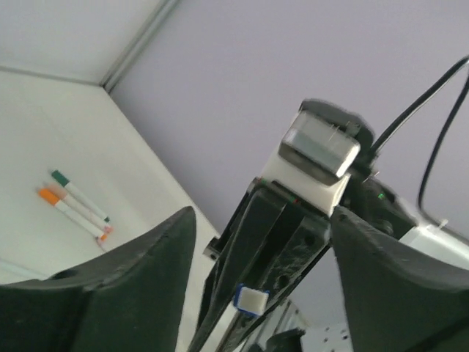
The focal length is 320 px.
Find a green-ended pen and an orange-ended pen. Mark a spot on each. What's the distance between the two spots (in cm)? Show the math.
Green-ended pen: pixel (78, 195), depth ≈ 53.5 cm
Orange-ended pen: pixel (72, 214), depth ≈ 50.2 cm
Difference in the image plane ≈ 3.0 cm
Depth difference = 53.5 - 50.2 = 3.3 cm
Distance = √(difference in the image plane² + depth difference²) = √(3.0² + 3.3²) = 4.5 cm
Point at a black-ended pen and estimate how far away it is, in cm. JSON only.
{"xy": [17, 269], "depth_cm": 39.3}
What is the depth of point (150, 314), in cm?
9.1
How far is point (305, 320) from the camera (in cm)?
81.6
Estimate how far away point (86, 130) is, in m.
0.669
